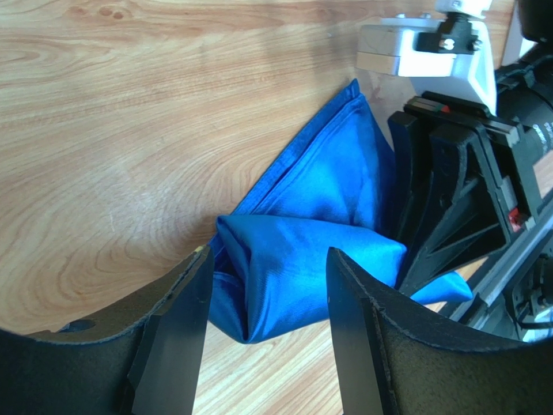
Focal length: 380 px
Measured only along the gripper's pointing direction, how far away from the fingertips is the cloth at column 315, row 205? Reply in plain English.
The axial distance from the jaws to the cloth at column 315, row 205 is 76 millimeters.
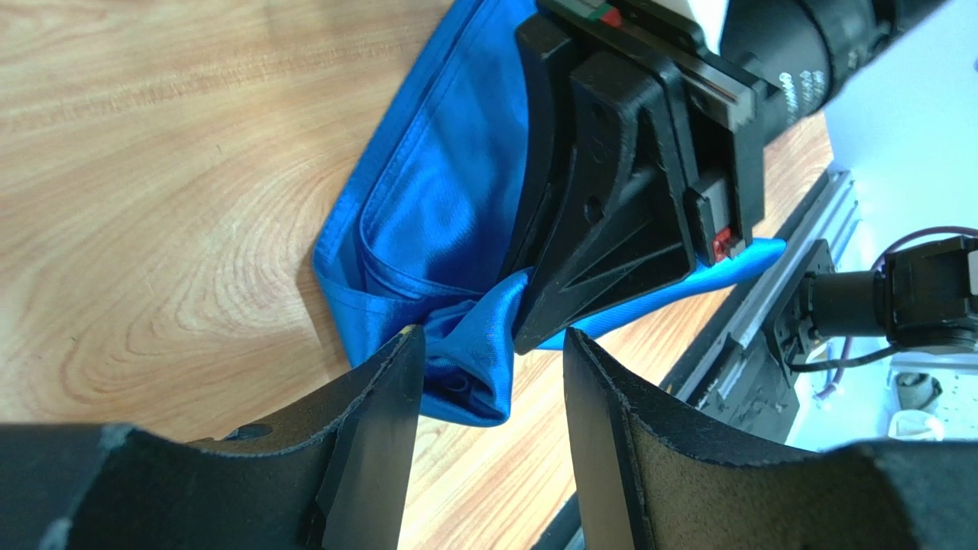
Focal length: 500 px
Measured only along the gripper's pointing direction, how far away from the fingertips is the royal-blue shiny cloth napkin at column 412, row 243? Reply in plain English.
The axial distance from the jaws to the royal-blue shiny cloth napkin at column 412, row 243 is 59 millimeters.
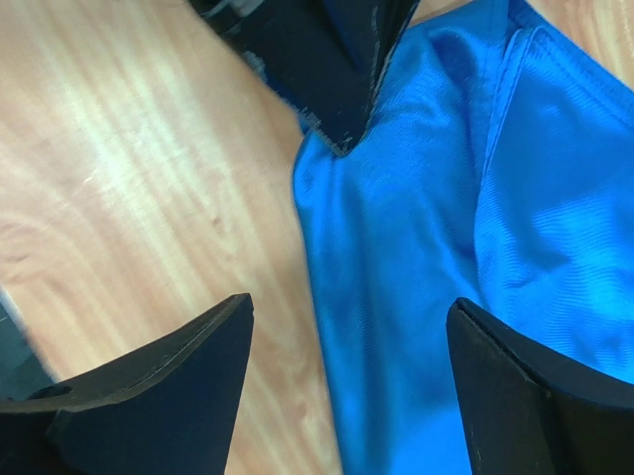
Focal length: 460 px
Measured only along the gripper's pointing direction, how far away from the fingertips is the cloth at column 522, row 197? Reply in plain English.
The axial distance from the jaws to the cloth at column 522, row 197 is 76 millimeters.
